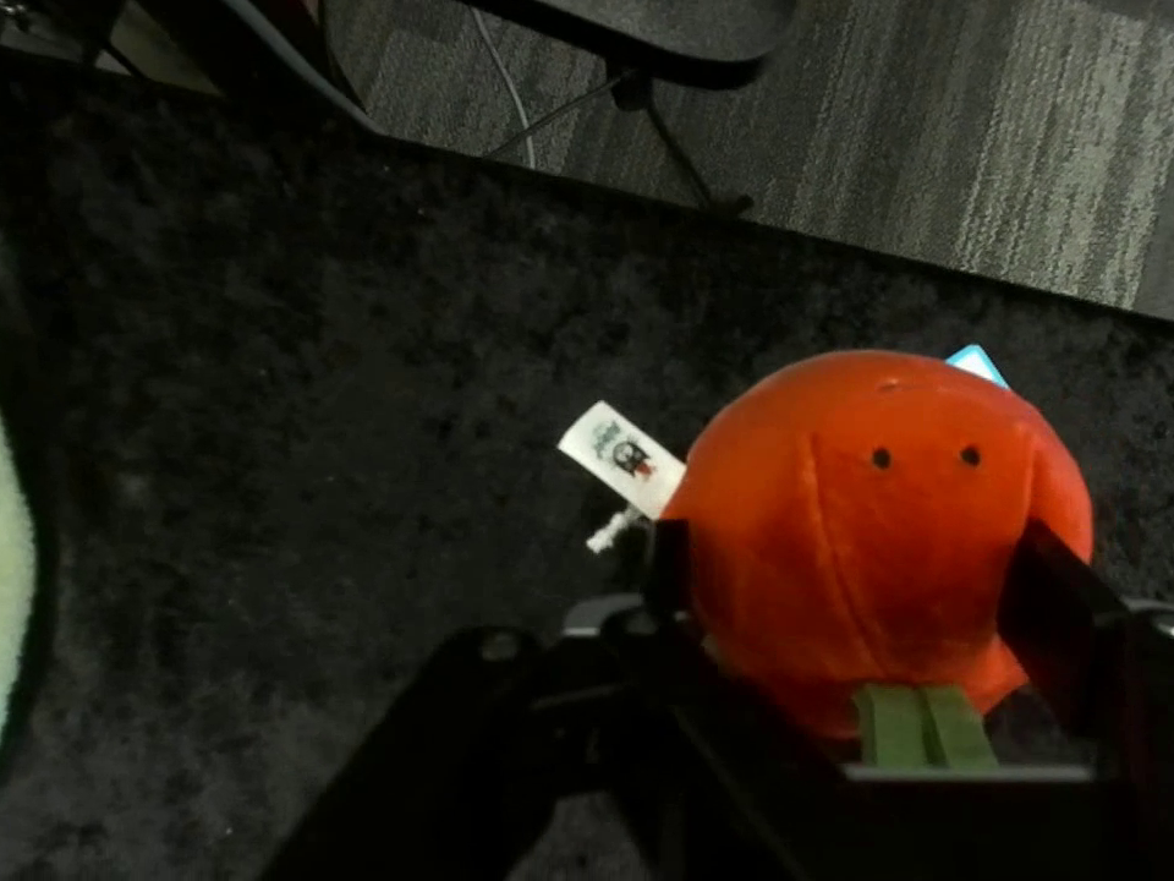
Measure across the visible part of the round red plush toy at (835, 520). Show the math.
Real size ≈ 6.0 cm
Opposite edges: (695, 443), (998, 609)
Apparent size = √((998 − 695)² + (609 − 443)²) = 345 px
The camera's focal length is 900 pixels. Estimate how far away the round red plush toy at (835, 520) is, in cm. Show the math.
Depth = focal length × real size / apparent size = 900 × 6.0 / 345 = 15.7 cm
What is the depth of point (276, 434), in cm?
21.2
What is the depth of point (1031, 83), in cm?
131.1
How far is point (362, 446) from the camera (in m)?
0.213
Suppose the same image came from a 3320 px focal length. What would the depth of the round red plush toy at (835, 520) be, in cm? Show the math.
Depth = focal length × real size / apparent size = 3320 × 6.0 / 345 = 57.7 cm
